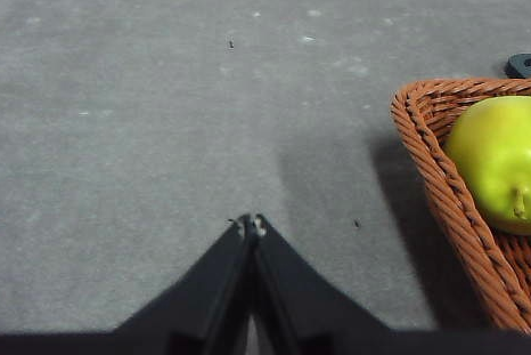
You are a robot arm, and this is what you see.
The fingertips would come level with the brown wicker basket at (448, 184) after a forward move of 9.3 centimeters.
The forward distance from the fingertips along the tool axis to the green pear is 9.8 centimeters.
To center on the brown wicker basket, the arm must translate right.
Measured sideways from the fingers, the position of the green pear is 12.4 centimeters to the right.
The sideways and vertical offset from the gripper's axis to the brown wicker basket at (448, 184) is 8.8 centimeters to the right and 3.3 centimeters down.
